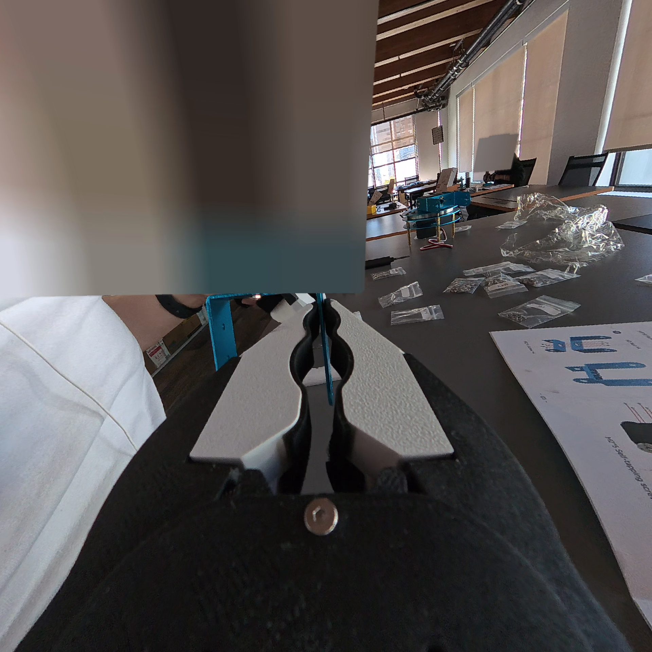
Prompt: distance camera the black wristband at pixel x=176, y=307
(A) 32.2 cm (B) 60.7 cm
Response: A

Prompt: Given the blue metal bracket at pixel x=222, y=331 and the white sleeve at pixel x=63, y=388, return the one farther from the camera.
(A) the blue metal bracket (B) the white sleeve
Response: B

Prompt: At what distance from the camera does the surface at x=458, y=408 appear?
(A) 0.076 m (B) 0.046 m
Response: A

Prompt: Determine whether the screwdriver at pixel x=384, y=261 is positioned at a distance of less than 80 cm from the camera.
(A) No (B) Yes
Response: B

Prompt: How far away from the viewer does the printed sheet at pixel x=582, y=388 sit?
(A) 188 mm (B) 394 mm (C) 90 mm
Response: A

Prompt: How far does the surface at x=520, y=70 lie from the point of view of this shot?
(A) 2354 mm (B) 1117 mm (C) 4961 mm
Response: C

